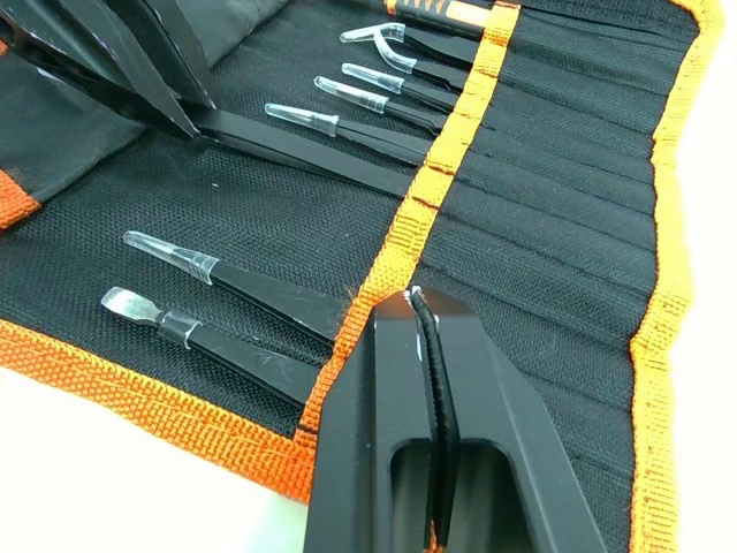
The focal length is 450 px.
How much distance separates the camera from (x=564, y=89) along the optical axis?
157mm

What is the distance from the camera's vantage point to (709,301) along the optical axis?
108mm

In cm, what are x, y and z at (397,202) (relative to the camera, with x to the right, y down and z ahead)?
(0.8, -2.0, 12.6)

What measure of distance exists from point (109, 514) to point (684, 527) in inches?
4.37

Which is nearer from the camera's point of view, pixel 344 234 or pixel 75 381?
pixel 75 381

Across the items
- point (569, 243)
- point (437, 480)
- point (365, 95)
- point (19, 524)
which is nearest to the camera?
point (437, 480)

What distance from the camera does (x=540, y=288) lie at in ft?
0.37

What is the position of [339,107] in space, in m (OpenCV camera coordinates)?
(-0.009, -0.053, 0.145)

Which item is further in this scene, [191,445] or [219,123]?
[219,123]

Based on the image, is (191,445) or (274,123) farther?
(274,123)

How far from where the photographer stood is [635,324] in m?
0.11

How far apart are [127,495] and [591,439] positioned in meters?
0.10

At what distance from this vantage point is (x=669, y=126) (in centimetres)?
14.4

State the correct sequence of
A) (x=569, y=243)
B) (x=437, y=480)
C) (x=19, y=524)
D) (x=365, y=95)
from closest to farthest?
1. (x=437, y=480)
2. (x=19, y=524)
3. (x=569, y=243)
4. (x=365, y=95)

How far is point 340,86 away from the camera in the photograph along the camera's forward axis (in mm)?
149

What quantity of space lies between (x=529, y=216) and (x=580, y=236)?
1.5 centimetres

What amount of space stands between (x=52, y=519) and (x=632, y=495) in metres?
0.11

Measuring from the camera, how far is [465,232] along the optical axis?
0.12 metres

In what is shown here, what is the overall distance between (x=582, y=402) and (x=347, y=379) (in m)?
0.06

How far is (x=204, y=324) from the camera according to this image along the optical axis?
10.5cm

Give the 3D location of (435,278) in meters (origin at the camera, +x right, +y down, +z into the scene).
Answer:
(0.017, 0.001, 0.112)

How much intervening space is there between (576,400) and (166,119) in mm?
121

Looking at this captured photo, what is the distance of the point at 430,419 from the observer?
0.194 feet
